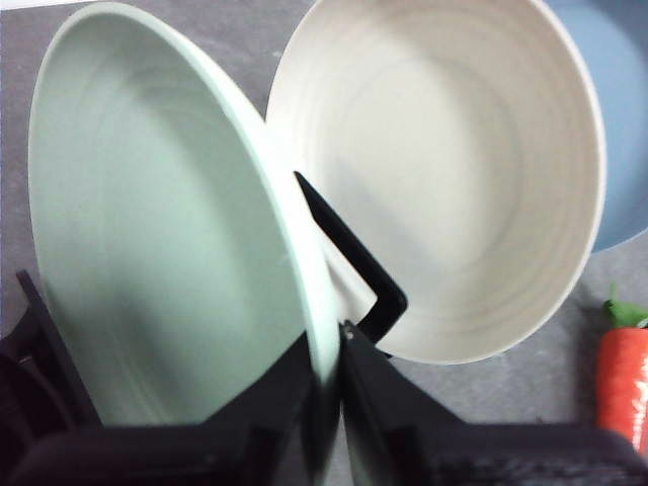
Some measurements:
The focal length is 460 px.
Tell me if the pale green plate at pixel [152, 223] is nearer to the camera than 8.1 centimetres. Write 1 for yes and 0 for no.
0
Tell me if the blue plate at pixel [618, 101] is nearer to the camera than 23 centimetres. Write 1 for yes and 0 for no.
0
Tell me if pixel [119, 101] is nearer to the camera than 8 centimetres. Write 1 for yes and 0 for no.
0
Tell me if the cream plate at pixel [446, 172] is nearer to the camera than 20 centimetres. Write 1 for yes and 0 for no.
0
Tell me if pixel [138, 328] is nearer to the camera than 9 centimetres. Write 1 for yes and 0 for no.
0
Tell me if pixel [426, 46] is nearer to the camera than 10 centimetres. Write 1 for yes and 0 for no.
0
